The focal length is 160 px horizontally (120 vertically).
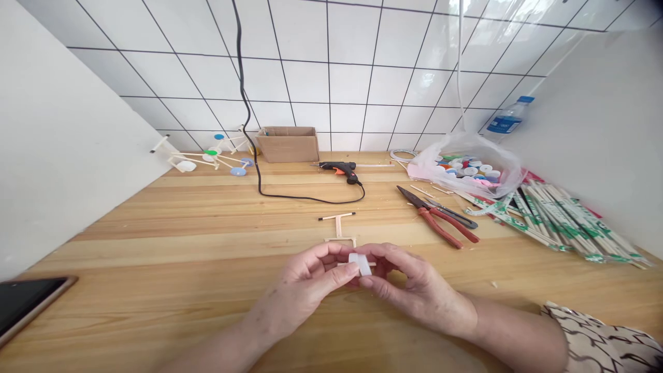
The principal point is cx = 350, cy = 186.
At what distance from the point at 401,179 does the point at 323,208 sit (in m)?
0.235

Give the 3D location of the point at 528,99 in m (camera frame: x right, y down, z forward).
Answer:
(0.458, -0.296, 0.417)

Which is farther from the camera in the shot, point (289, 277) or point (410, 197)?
point (410, 197)

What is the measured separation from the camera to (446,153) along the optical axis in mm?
534

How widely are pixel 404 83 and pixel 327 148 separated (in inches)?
12.07

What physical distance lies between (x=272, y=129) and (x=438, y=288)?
54.8 centimetres

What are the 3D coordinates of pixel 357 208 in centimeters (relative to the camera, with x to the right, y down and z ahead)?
(1.4, 6.2, 34.1)

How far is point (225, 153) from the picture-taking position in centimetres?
49.8

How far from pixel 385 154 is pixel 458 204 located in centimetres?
29.6

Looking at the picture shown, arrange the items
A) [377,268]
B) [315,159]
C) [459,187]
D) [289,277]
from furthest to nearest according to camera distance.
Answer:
1. [315,159]
2. [459,187]
3. [377,268]
4. [289,277]

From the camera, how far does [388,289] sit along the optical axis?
0.166 metres

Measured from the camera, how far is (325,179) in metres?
0.419

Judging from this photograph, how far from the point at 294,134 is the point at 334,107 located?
148 millimetres

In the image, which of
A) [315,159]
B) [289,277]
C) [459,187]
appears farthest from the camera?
[315,159]

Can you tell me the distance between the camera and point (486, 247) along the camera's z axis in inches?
11.26

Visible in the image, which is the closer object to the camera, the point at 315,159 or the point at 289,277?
the point at 289,277

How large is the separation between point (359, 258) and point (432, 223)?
0.612 ft

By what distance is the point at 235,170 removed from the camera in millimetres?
397

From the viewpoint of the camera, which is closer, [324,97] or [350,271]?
[350,271]

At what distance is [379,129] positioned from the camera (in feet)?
1.649

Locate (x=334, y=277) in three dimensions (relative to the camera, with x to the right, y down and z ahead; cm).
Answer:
(-1.6, 12.0, 16.2)

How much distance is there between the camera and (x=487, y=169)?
458mm

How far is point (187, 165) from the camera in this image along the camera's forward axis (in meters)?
0.407
